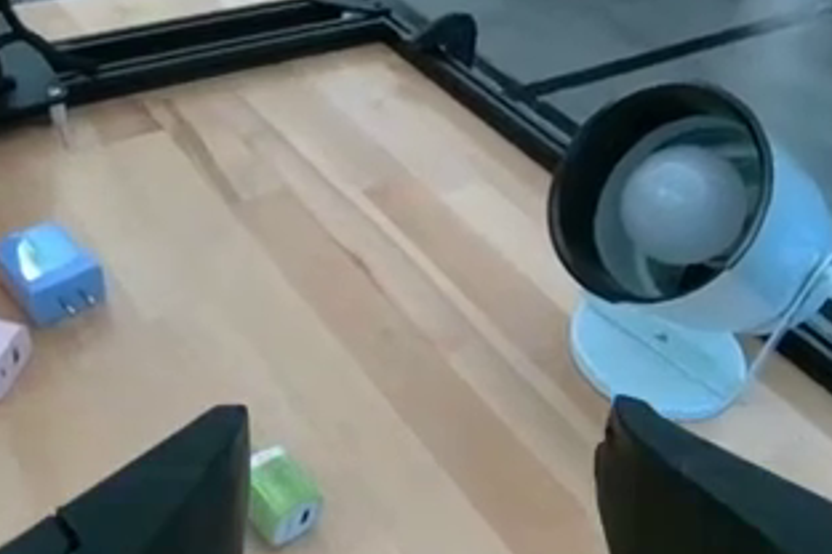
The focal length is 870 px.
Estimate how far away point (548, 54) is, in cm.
272.7
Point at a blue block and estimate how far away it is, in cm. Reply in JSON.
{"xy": [49, 273], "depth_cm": 49.5}
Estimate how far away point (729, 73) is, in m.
2.743
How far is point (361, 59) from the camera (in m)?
0.775
